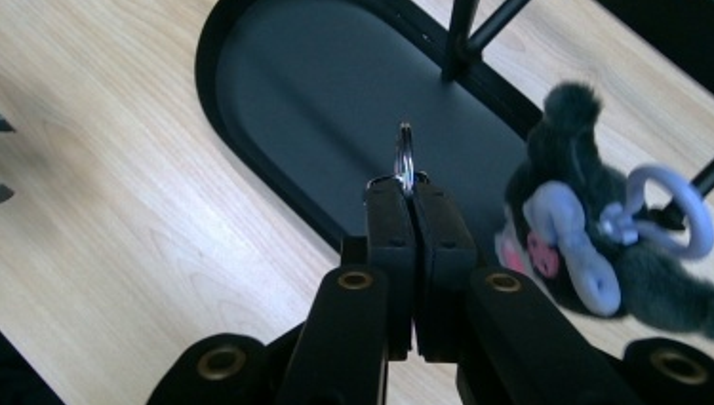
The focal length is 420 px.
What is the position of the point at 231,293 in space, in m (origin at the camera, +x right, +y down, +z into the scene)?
(-0.091, 0.067, 0.305)

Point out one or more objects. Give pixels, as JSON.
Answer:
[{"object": "plush charm", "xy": [575, 238]}, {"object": "metal key ring", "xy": [404, 160]}]

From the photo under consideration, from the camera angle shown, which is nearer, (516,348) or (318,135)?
(516,348)

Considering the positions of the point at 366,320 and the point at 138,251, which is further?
the point at 138,251

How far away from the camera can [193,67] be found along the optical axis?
32.0 cm

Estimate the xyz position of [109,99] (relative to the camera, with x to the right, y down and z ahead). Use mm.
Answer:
(-193, -81, 329)

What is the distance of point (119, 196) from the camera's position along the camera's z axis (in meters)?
0.32

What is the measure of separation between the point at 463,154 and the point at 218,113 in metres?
0.18

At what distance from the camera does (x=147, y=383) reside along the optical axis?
30.9 cm

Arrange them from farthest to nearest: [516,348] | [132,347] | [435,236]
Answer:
[132,347], [435,236], [516,348]

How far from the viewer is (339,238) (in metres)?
0.29

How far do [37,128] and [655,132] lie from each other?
462 millimetres

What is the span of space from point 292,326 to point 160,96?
0.663ft

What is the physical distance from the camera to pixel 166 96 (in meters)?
0.32

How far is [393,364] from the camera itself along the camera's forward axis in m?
0.29

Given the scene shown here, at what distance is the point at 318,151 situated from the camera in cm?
30.1

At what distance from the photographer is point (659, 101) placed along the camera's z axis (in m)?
0.27

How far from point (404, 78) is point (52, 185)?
0.936ft
